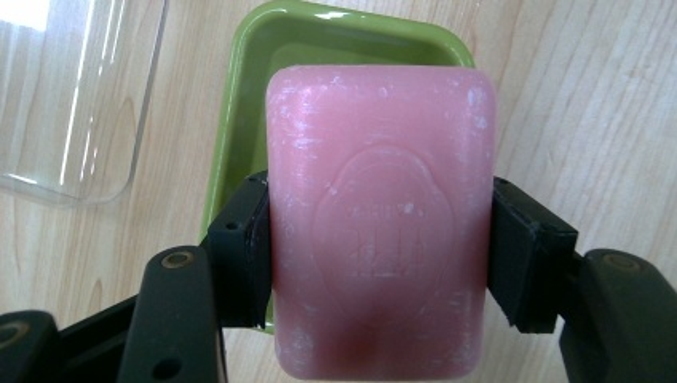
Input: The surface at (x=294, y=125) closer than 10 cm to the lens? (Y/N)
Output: Y
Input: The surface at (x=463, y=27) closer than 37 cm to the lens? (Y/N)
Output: Y
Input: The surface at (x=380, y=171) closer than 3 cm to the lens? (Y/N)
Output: N
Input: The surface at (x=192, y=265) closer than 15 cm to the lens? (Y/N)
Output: Y
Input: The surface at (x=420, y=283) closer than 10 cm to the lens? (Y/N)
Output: Y
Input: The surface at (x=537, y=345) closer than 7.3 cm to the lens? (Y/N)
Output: N
